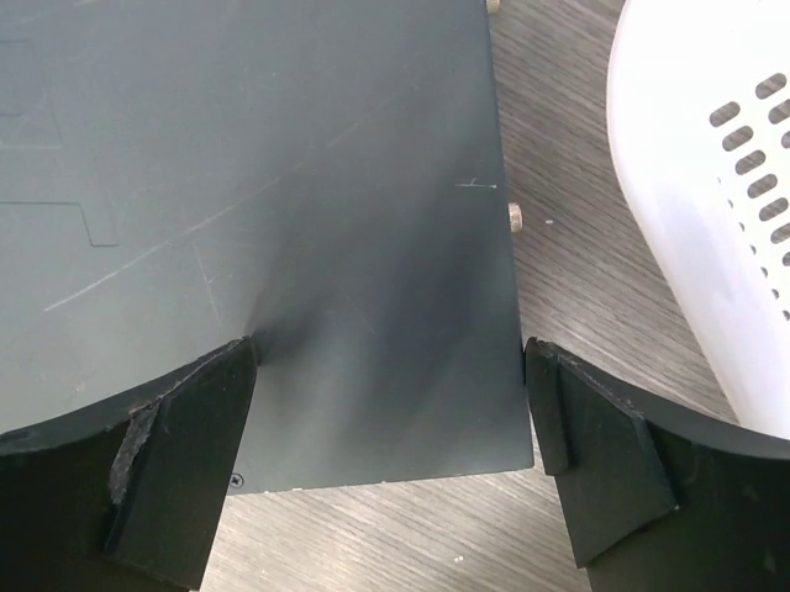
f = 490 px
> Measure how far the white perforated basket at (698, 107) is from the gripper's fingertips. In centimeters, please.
13.5
